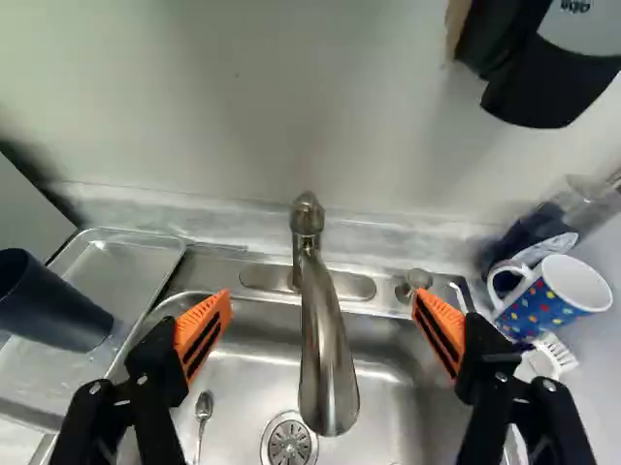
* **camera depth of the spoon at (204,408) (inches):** 18.7
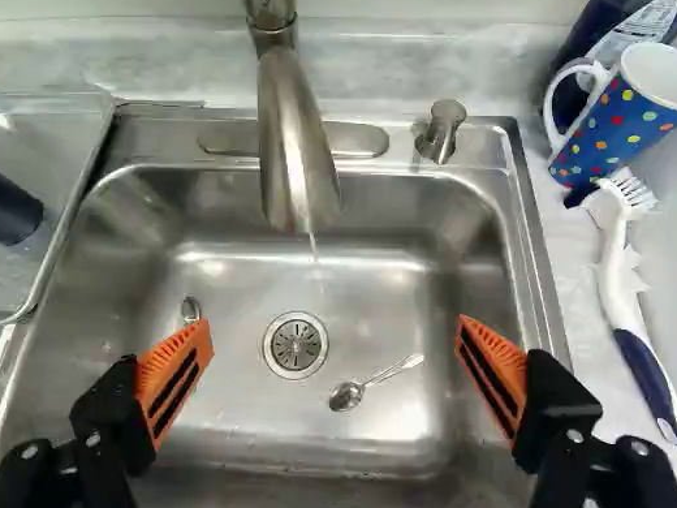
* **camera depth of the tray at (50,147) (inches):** 16.7
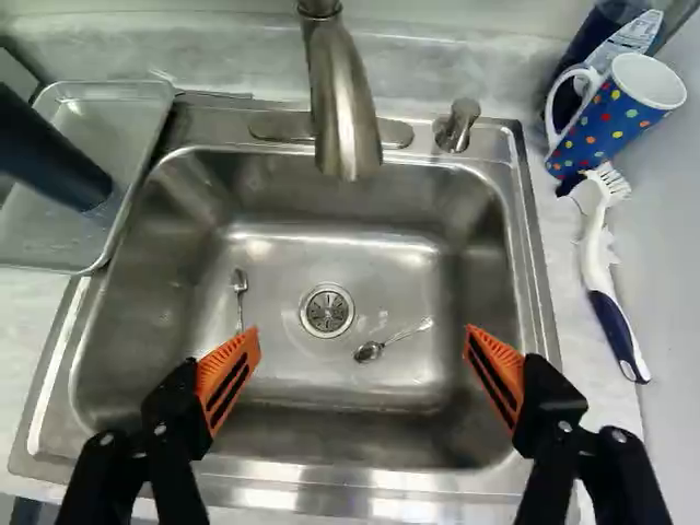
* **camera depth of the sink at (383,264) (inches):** 22.3
